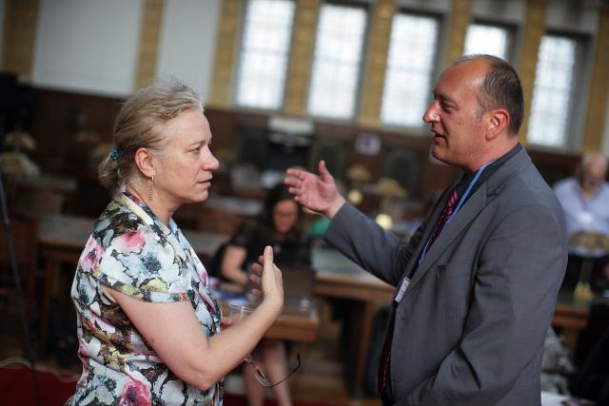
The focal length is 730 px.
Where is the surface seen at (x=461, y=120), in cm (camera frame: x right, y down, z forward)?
(40, -21, 186)

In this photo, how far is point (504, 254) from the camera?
1703 mm

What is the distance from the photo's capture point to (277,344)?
385cm

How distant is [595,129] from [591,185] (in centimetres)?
875

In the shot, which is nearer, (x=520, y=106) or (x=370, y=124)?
(x=520, y=106)

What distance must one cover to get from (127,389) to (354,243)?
95 cm

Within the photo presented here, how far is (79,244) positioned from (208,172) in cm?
301

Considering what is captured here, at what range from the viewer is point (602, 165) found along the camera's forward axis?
218 inches

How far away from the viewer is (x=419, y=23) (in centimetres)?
1377

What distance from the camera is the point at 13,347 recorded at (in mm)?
4832

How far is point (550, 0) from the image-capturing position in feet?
44.6

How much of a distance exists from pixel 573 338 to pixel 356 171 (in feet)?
23.1

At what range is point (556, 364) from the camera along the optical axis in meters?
3.54

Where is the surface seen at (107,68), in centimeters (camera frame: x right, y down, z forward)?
(-359, -244, 1334)

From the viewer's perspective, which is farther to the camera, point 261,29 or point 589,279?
point 261,29

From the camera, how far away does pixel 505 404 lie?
5.87ft

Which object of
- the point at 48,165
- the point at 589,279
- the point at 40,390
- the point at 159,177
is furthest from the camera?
the point at 48,165

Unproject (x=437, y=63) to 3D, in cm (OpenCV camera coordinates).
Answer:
(249, -262, 1376)

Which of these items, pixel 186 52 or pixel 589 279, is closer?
pixel 589 279

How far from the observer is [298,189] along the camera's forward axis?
7.69 ft

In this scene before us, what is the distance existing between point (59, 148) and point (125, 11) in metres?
2.79

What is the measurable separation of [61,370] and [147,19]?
995 centimetres

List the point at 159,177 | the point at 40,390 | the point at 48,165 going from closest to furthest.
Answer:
the point at 159,177, the point at 40,390, the point at 48,165
